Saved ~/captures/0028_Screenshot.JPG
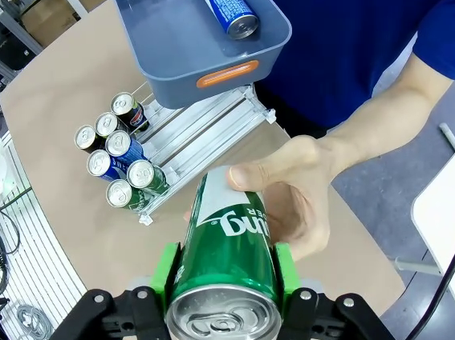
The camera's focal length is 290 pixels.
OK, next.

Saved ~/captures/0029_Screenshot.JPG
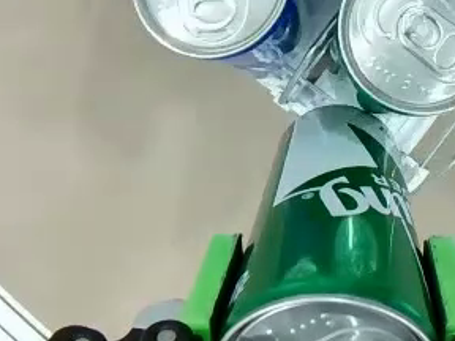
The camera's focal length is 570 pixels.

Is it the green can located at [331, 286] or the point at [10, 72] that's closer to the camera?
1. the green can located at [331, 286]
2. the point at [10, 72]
1. the green can located at [331, 286]
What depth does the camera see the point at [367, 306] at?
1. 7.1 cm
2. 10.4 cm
2. 10.4 cm
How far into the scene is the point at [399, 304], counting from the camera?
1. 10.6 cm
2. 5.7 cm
1. 10.6 cm
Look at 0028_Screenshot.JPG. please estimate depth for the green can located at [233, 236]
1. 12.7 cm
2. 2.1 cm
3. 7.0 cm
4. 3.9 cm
1. 12.7 cm
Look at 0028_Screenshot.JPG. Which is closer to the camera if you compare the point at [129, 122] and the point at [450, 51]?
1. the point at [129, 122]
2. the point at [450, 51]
2. the point at [450, 51]
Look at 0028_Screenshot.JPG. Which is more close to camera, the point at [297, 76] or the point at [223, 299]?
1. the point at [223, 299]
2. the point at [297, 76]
1. the point at [223, 299]
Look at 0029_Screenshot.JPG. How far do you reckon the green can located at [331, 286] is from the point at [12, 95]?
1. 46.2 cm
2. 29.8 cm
2. 29.8 cm
